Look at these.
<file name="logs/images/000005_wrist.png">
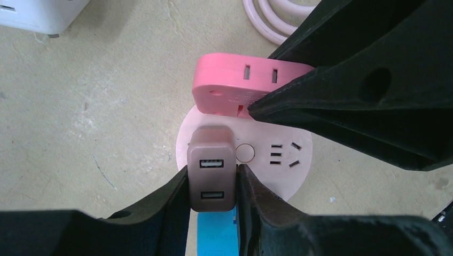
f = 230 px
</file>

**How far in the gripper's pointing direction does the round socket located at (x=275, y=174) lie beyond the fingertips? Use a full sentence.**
The remaining forward travel before the fingers are even with the round socket located at (x=275, y=174) is 10 mm.

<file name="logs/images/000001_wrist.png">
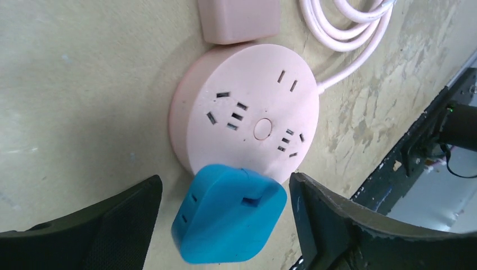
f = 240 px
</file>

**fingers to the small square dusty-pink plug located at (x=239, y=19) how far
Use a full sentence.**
Distance from the claw tips to the small square dusty-pink plug located at (x=239, y=19) is estimated at 88 mm.

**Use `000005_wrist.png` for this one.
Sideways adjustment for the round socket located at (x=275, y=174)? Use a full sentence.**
Compared with the fingertips, the round socket located at (x=275, y=174) sits off to the side by 43 mm to the right.

